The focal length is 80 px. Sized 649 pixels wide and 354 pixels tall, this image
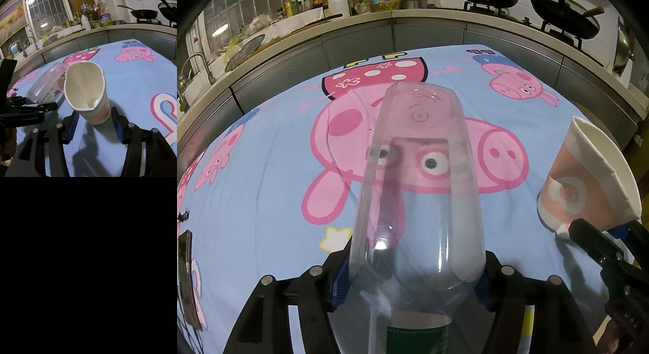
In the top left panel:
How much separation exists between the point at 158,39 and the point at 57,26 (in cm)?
134.9

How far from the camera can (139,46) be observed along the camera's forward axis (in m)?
0.306

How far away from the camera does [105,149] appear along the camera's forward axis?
0.094 m

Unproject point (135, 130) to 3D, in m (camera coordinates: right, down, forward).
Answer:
(0.045, 0.040, 0.064)

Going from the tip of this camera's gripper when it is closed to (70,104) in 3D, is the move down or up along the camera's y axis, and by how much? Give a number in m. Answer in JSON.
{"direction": "up", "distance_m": 0.021}

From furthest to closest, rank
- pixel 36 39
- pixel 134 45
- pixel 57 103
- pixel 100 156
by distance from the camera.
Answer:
pixel 36 39
pixel 134 45
pixel 57 103
pixel 100 156

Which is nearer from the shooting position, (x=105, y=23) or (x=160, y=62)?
(x=160, y=62)

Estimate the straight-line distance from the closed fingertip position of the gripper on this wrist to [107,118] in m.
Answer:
0.024

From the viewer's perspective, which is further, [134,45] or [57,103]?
[134,45]

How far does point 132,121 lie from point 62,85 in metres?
0.164

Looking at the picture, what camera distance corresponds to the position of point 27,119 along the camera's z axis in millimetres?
99

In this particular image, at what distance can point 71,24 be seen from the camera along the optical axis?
1.066 meters

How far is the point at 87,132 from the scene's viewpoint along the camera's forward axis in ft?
0.408

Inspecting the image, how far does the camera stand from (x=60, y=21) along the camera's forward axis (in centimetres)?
104.5

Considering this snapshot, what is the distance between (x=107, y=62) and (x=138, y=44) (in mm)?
244

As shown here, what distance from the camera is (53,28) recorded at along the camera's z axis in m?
0.998

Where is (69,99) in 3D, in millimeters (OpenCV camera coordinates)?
(-20, 11, 86)

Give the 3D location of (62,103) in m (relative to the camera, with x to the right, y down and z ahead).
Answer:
(-0.061, 0.035, 0.191)

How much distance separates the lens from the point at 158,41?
13.38 inches

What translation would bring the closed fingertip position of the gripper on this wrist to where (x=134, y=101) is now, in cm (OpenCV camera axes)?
(7.2, -1.3, 0.8)

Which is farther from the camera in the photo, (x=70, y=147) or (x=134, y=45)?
(x=134, y=45)

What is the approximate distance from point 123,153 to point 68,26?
5.005 feet

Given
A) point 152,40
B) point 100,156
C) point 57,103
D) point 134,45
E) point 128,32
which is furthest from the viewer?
point 128,32

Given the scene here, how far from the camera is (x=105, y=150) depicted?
0.094 m

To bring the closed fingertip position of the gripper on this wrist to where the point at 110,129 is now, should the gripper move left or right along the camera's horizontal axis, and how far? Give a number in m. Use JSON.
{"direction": "right", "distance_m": 0.022}

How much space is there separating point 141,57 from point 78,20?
1.364 metres

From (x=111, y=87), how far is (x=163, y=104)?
0.119 meters
